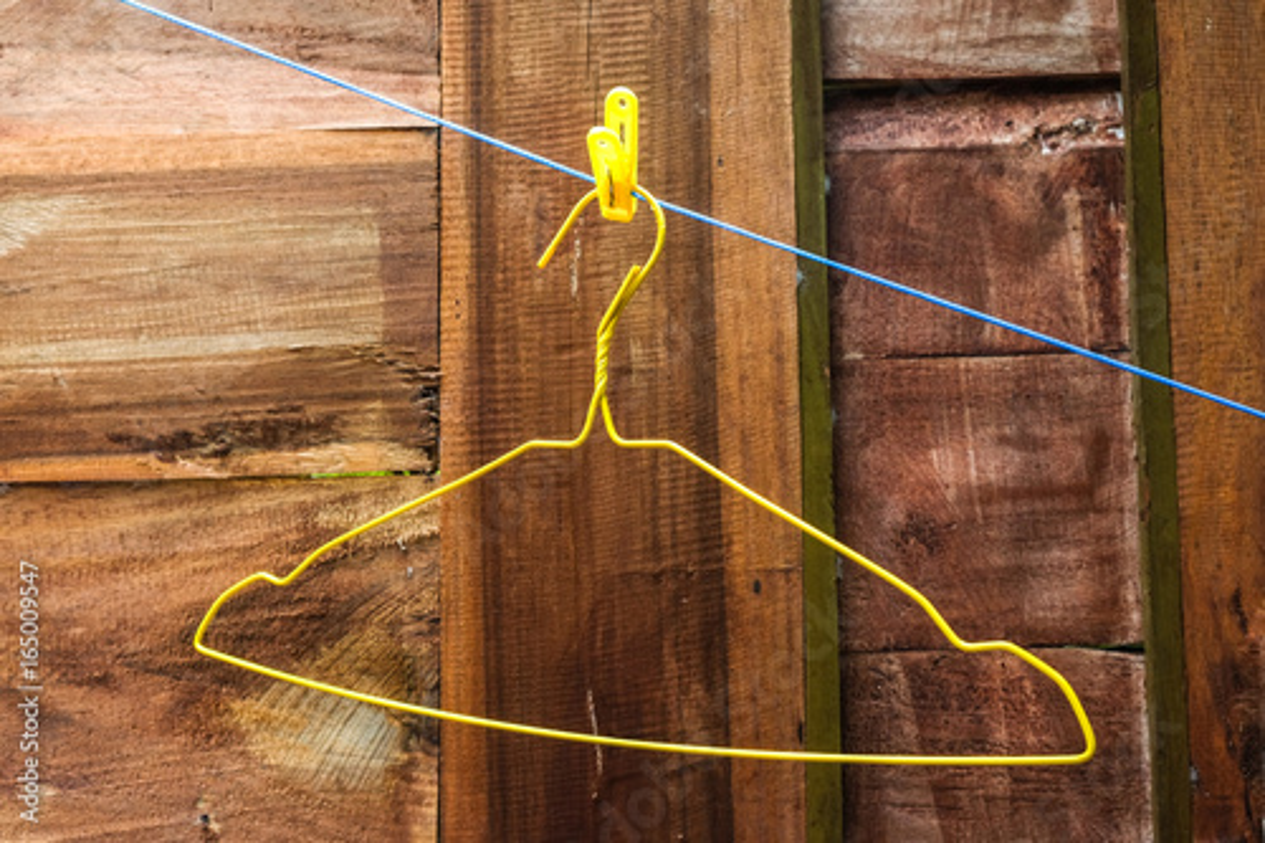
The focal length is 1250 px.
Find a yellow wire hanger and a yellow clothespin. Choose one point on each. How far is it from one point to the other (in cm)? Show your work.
Yellow wire hanger: at (618, 203), depth ≈ 55.4 cm
Yellow clothespin: at (616, 155), depth ≈ 54.5 cm
Difference in the image plane ≈ 1.9 cm
Depth difference = 55.4 − 54.5 = 0.9 cm
Distance = √(difference in the image plane² + depth difference²) = √(1.9² + 0.9²) = 2.1 cm
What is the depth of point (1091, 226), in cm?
75.1
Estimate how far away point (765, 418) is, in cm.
73.7
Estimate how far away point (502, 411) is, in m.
0.747
